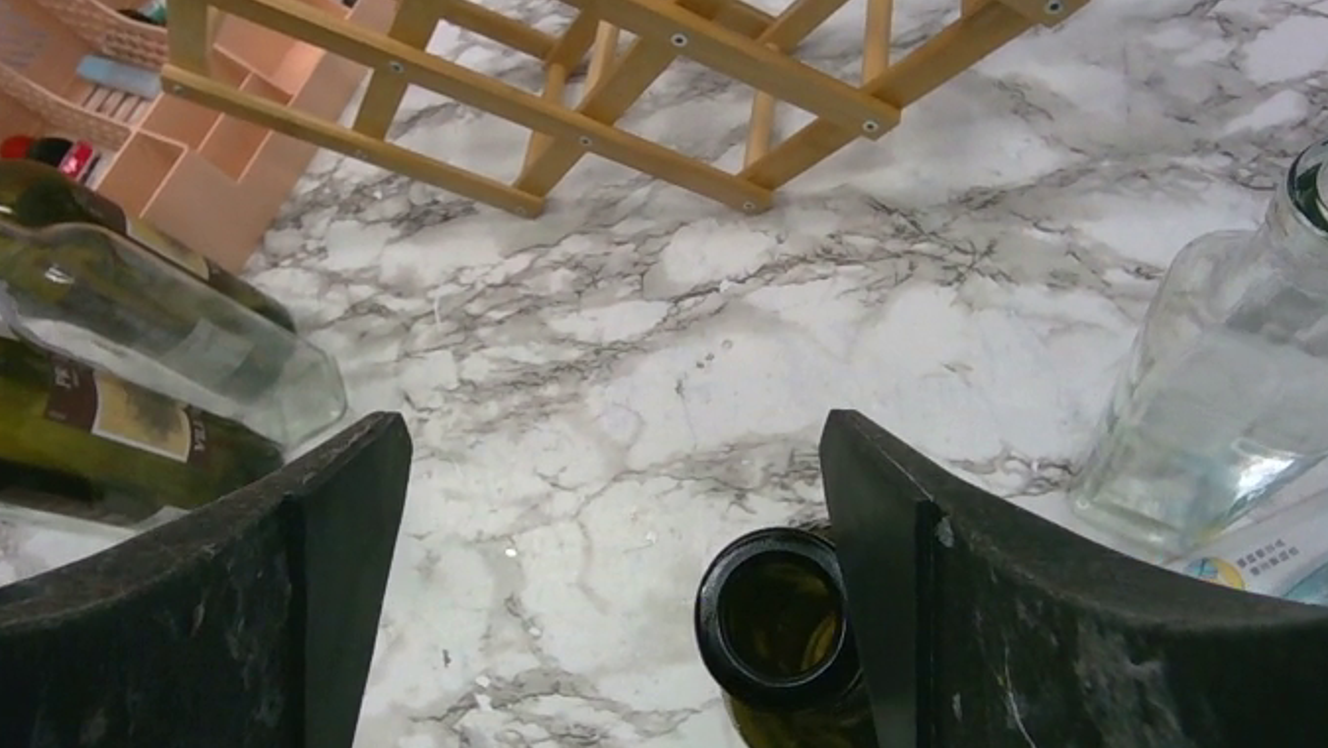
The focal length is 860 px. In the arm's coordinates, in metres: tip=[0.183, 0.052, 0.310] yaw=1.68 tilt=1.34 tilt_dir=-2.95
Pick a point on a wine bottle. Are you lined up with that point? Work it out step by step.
Wine bottle: at (8, 424)
Where the gripper would land if lowered vertically: (851, 620)
Gap right in the image ≈ -0.346 m
Gap up in the image ≈ 0.080 m
Image right, in the arm's axes = (cos(yaw), sin(yaw)) = (cos(1.68), sin(1.68)) = (-0.109, 0.994)
Image up, in the arm's axes = (-sin(yaw), cos(yaw)) = (-0.994, -0.109)
Move = gap right × image right + gap up × image up = -0.346 × (-0.109, 0.994) + 0.080 × (-0.994, -0.109) = (-0.042, -0.353) m
Target = tip + move = (0.183, 0.052) + (-0.042, -0.353) = (0.141, -0.301) m
Distance to move = √((-0.042)² + (-0.353)²) = 0.355 m
Lined up (within 0.02 m)? 0.355 ≥ 0.02, so no
